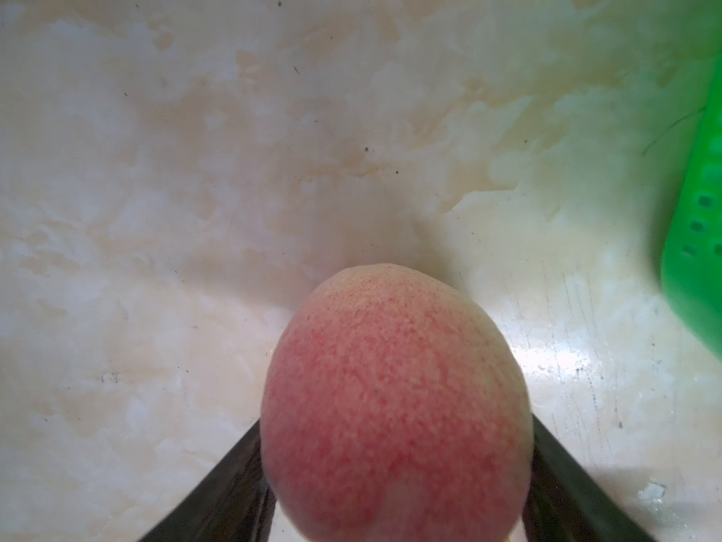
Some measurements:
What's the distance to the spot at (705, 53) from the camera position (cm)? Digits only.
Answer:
8.0
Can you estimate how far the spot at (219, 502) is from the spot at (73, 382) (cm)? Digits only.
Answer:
12.4
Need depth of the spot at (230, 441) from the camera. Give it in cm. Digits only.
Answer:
15.5
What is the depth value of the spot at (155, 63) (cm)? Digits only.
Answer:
10.2
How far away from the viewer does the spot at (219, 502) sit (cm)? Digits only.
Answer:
7.3
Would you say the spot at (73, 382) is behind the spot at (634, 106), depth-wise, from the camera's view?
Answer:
yes
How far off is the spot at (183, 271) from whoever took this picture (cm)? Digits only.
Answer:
12.6
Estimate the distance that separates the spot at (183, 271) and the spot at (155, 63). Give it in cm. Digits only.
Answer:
6.7
